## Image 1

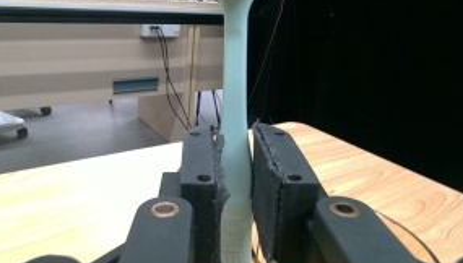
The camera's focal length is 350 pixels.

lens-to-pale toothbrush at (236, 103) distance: 0.10m
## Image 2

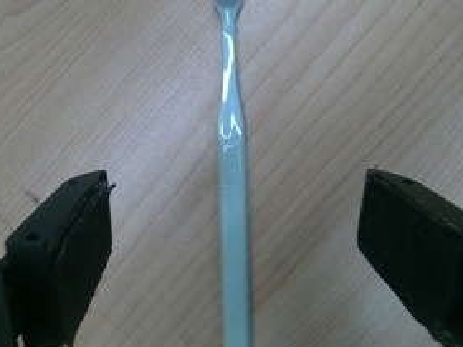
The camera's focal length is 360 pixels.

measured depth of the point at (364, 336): 0.17m
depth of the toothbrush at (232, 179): 0.16m
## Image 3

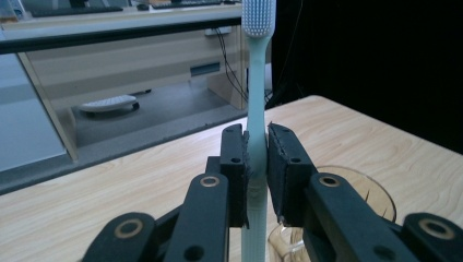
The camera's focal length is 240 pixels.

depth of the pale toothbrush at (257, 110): 0.09m
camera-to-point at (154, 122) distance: 1.74m
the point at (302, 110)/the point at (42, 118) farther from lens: the point at (42, 118)
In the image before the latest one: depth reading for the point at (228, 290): 0.16m
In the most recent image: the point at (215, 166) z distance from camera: 0.08m
